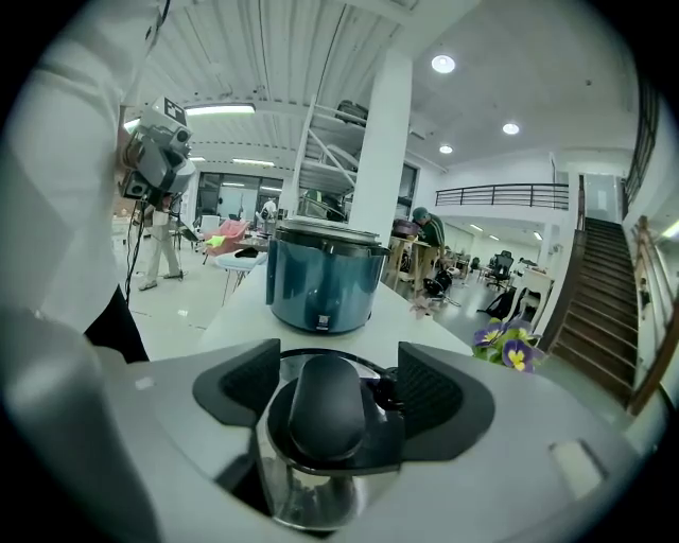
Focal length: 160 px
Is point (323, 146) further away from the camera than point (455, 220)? no
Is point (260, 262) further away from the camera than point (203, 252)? no
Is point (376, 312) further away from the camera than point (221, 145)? no
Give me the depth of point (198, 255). Roughly 3.01 metres from the viewpoint.
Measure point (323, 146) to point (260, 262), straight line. Best guess: 0.97 metres.
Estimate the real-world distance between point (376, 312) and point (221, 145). They're about 5.64 metres apart.
